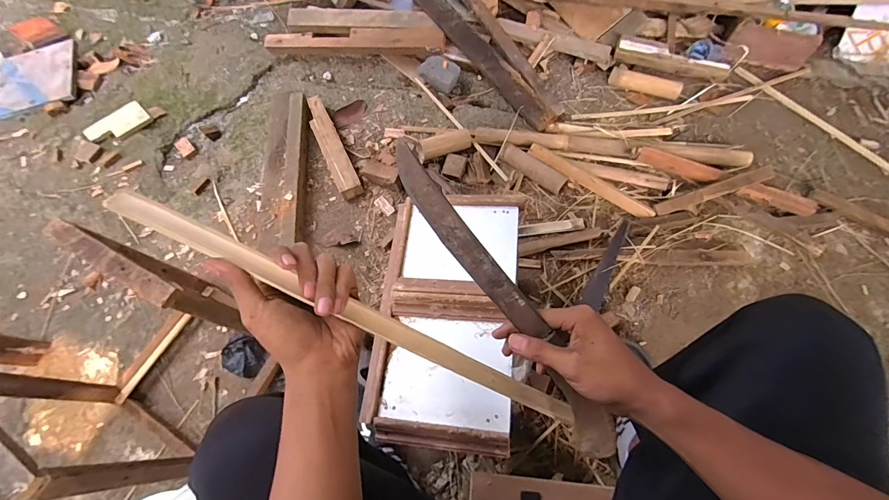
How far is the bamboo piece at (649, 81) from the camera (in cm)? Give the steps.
Edges: (610, 74), (681, 95)
Actual size ≈ 20.6 cm
Apparent size = √((681 − 610)² + (95 − 74)²) = 74 px
Focal length ≈ 380 px
Distance from the camera = focal length × actual size / apparent size = 380 × 20.6 / 74 = 105.8 cm
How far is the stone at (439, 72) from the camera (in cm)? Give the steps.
Edges: (424, 60), (456, 85)
Actual size ≈ 11.9 cm
Apparent size = √((456 − 424)² + (85 − 60)²) = 41 px
Distance from the camera = focal length × actual size / apparent size = 380 × 11.9 / 41 = 110.3 cm
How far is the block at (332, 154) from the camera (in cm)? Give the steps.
Edges: (308, 97), (354, 197)
Actual size ≈ 30.4 cm
Apparent size = √((354 − 308)² + (197 − 97)²) = 110 px
Distance from the camera = focal length × actual size / apparent size = 380 × 30.4 / 110 = 105.0 cm
